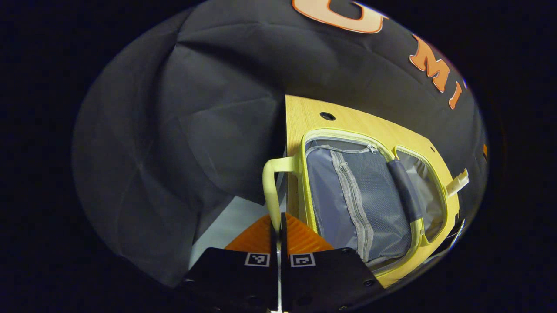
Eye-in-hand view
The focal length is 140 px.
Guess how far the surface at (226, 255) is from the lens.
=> 6.1 cm
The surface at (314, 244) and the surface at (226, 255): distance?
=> 6.6 cm
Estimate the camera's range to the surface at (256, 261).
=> 6.1 cm
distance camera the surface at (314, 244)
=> 8.6 cm
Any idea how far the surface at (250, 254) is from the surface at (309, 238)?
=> 5.1 cm
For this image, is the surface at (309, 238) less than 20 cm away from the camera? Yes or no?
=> yes
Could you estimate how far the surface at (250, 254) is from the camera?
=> 6.8 cm
